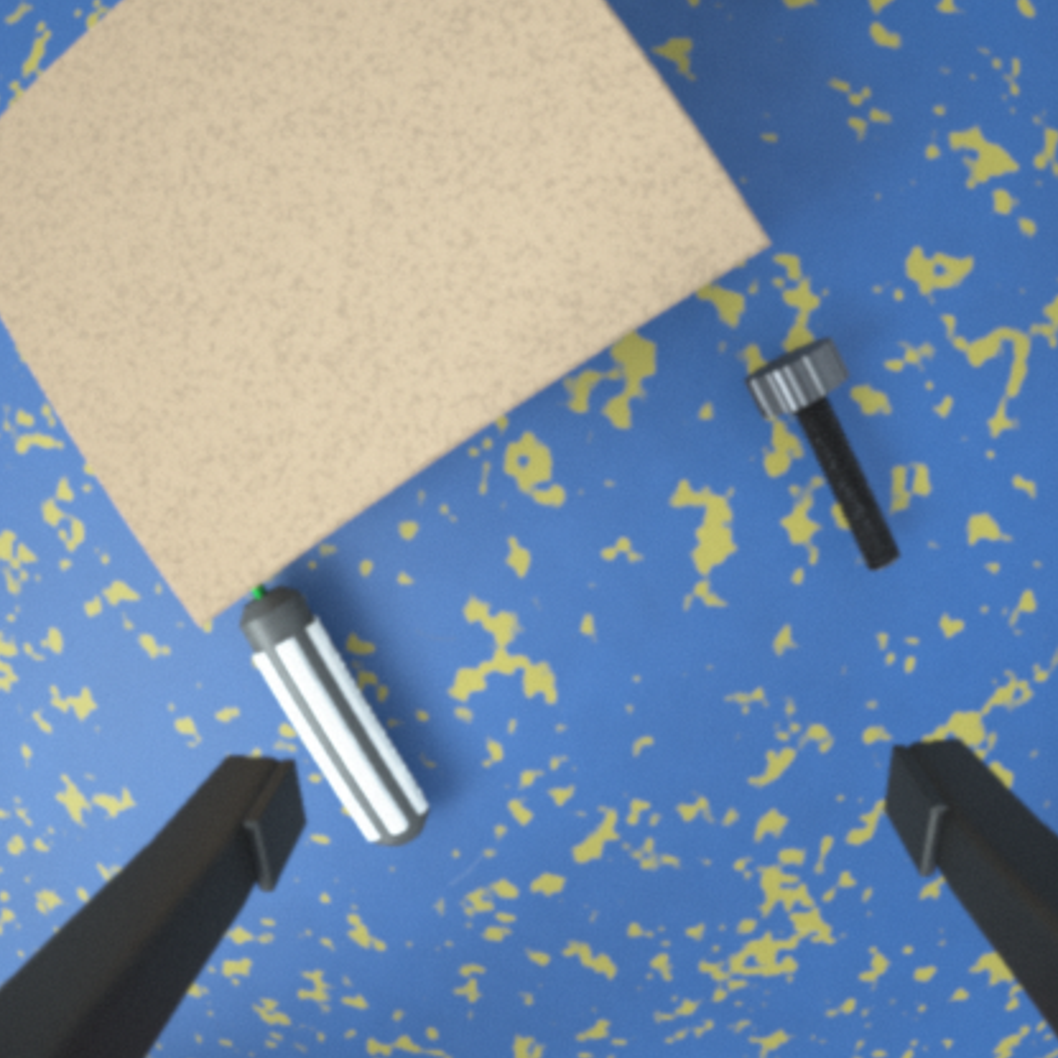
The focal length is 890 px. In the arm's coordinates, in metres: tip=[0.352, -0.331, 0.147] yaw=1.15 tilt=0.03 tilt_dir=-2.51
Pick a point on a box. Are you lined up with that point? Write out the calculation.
Box: pixel (332, 207)
Going straight down, the gripper lands at: (599, 612)
Offset right in the picture ~ -0.036 m
Offset up in the picture ~ 0.079 m
Picture right, in the arm's axes = (cos(yaw), sin(yaw)) = (cos(1.15), sin(1.15)) = (0.408, 0.913)
Picture up, in the arm's axes = (-sin(yaw), cos(yaw)) = (-0.913, 0.408)
Move = offset right * picture right + offset up * picture up = -0.036 * (0.408, 0.913) + 0.079 * (-0.913, 0.408) = (-0.087, -0.001) m
Target = tip + move = (0.352, -0.331) + (-0.087, -0.001) = (0.265, -0.332) m
Length of the move = sqrt((-0.087)**2 + (-0.001)**2) = 0.087 m
Lined up (within 0.02 m)? 0.087 >= 0.02, so no
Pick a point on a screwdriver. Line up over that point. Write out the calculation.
Screwdriver: pixel (332, 715)
Going straight down, the gripper lands at: (599, 612)
Offset right in the picture ~ -0.056 m
Offset up in the picture ~ -0.017 m
Picture right, in the arm's axes = (cos(yaw), sin(yaw)) = (cos(1.15), sin(1.15)) = (0.408, 0.913)
Picture up, in the arm's axes = (-sin(yaw), cos(yaw)) = (-0.913, 0.408)
Move = offset right * picture right + offset up * picture up = -0.056 * (0.408, 0.913) + (-0.017) * (-0.913, 0.408) = (-0.007, -0.058) m
Target = tip + move = (0.352, -0.331) + (-0.007, -0.058) = (0.345, -0.389) m
Length of the move = sqrt((-0.007)**2 + (-0.058)**2) = 0.058 m
Already lined up (within 0.02 m)? 0.058 >= 0.02, so no
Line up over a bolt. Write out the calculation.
Bolt: pixel (827, 437)
Going straight down, the gripper lands at: (599, 612)
Offset right in the picture ~ 0.045 m
Offset up in the picture ~ 0.039 m
Picture right, in the arm's axes = (cos(yaw), sin(yaw)) = (cos(1.15), sin(1.15)) = (0.408, 0.913)
Picture up, in the arm's axes = (-sin(yaw), cos(yaw)) = (-0.913, 0.408)
Move = offset right * picture right + offset up * picture up = 0.045 * (0.408, 0.913) + 0.039 * (-0.913, 0.408) = (-0.017, 0.057) m
Target = tip + move = (0.352, -0.331) + (-0.017, 0.057) = (0.335, -0.274) m
Length of the move = sqrt((-0.017)**2 + 0.057**2) = 0.059 m
Already lined up (within 0.02 m)? 0.059 >= 0.02, so no
